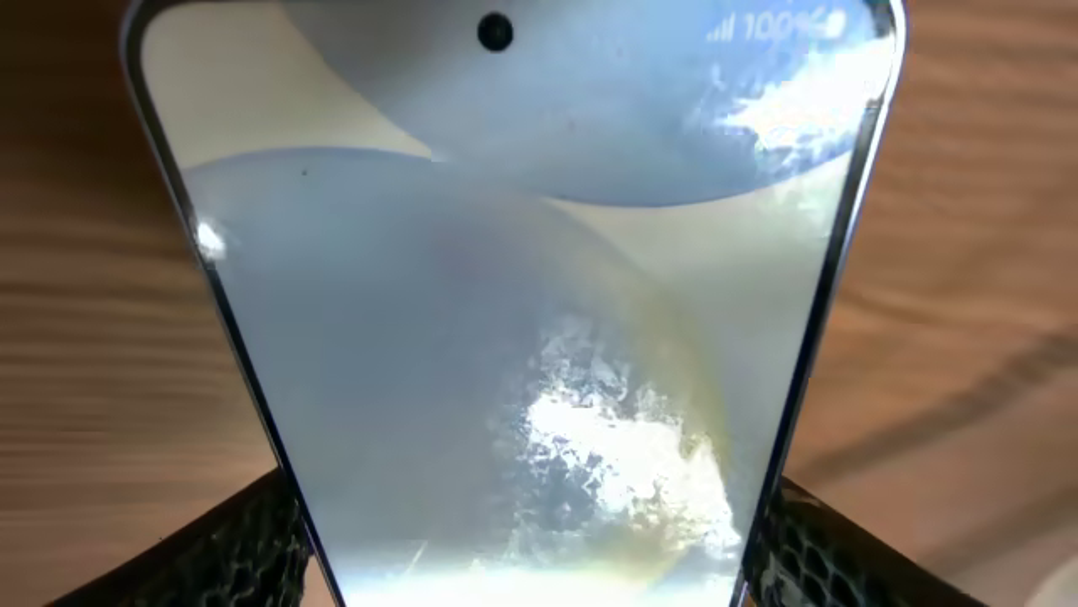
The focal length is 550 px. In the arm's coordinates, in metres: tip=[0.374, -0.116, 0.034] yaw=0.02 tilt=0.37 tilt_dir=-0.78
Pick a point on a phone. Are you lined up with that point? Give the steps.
Phone: pixel (517, 194)
Going straight down, the gripper lands at: (534, 498)
Gap right in the picture ≈ -0.002 m
Gap up in the picture ≈ 0.059 m
Picture right, in the arm's axes = (cos(yaw), sin(yaw)) = (cos(0.02), sin(0.02)) = (1.000, 0.020)
Picture up, in the arm's axes = (-sin(yaw), cos(yaw)) = (-0.020, 1.000)
Move = gap right · picture right + gap up · picture up = -0.002 · (1.000, 0.020) + 0.059 · (-0.020, 1.000) = (-0.003, 0.059) m
New position = tip + move = (0.374, -0.116) + (-0.003, 0.059) = (0.371, -0.057) m
Length of the move = √((-0.003)² + 0.059²) = 0.059 m
Lined up (within 0.02 m)? 0.059 ≥ 0.02, so no
